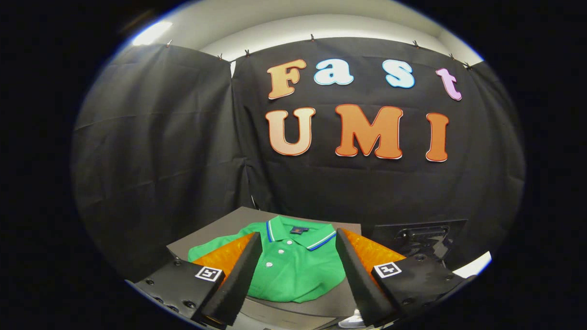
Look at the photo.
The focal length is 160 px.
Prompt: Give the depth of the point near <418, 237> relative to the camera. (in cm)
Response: I'd say 30.7 cm.

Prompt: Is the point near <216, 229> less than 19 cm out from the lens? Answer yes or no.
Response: no

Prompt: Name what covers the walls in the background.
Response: Black hanging cloth.

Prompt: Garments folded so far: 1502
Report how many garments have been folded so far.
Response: 1502 garments.

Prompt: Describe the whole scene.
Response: A fisheye view shows a green polo shirt with a striped collar lying on a flat board, with two gripper fingers with orange parts and square markers in front of it. Behind it, black cloth hangs as a backdrop, with large colourful letters spelling "Fast UMI".

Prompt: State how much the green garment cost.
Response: I can't tell its price from the photo.

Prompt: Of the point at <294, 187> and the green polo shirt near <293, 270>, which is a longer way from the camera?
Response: The more distant is the point at <294, 187>.

